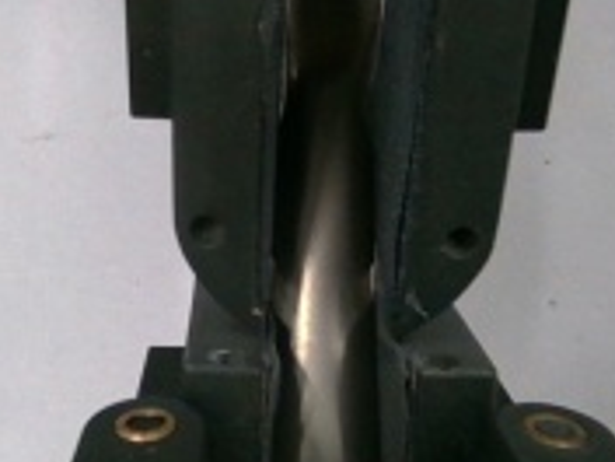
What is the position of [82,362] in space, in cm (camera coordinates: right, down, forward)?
(-4.2, 2.5, 13.8)

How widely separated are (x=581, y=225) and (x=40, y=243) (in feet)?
0.356

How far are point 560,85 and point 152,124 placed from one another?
88 mm

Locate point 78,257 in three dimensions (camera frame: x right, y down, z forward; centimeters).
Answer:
(-4.5, 0.5, 14.6)

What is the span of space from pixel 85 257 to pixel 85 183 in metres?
0.016

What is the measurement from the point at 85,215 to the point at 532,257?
8.9 cm

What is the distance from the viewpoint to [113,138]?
0.510 feet

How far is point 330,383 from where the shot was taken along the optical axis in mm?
83

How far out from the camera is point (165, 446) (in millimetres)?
66

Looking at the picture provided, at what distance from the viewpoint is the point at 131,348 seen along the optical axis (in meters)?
0.140

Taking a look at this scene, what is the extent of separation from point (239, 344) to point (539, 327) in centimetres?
8.9

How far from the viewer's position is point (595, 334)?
15.1 cm

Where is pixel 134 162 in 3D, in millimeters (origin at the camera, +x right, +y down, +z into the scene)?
(-36, -14, 154)

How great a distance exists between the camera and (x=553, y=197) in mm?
161

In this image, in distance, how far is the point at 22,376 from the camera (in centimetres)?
13.6

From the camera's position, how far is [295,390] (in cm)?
8.3

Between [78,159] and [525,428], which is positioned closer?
[525,428]

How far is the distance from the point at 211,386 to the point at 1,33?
12.0 centimetres

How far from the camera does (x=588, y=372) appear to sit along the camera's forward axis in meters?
0.148
